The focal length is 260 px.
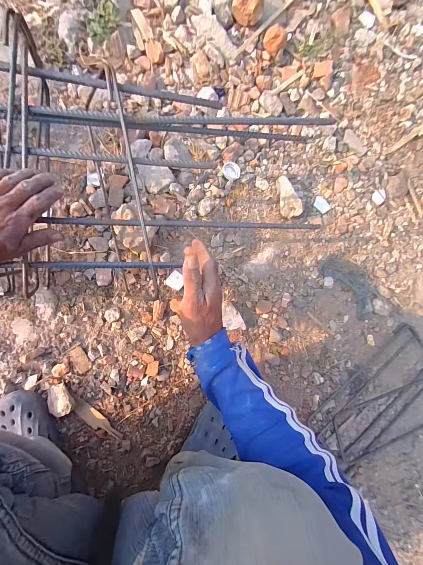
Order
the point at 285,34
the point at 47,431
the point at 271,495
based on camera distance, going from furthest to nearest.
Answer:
1. the point at 285,34
2. the point at 47,431
3. the point at 271,495

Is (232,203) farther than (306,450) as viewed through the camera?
Yes

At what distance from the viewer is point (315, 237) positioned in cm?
63.9

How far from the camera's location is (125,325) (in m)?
0.518

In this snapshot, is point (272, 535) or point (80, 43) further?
point (80, 43)

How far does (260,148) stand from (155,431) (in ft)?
2.165

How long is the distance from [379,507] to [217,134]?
93.3cm

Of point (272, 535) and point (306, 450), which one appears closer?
point (272, 535)

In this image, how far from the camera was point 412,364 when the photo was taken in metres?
0.661

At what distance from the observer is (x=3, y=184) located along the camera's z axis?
312 millimetres

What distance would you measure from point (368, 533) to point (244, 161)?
636 mm

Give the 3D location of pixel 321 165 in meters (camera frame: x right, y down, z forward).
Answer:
(0.251, -0.270, 0.647)

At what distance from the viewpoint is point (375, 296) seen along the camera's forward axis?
64.8 cm

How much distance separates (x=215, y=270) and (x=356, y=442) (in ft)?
1.883

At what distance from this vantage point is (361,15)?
67.6 centimetres

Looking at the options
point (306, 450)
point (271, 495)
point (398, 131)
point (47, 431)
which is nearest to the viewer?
point (271, 495)

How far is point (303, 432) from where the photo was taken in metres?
0.315

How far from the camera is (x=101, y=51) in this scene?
544mm

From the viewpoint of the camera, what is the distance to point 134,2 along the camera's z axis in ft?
1.859

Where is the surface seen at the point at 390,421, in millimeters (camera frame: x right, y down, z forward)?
(422, 336, 631)

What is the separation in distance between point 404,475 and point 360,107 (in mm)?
887

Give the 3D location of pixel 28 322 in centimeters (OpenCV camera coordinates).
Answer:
(-36.3, 8.1, 46.8)

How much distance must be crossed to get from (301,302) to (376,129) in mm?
459
